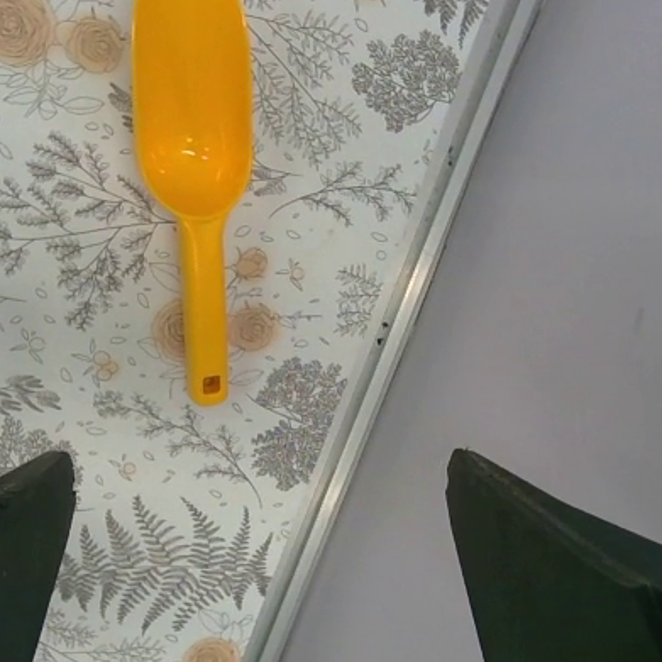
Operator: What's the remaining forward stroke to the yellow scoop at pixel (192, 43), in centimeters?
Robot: 24.5 cm forward.
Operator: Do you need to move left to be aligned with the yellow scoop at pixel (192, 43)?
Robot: yep
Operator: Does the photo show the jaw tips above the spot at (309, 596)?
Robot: Yep.
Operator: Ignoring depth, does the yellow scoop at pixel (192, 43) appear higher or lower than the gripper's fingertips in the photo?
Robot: Higher.
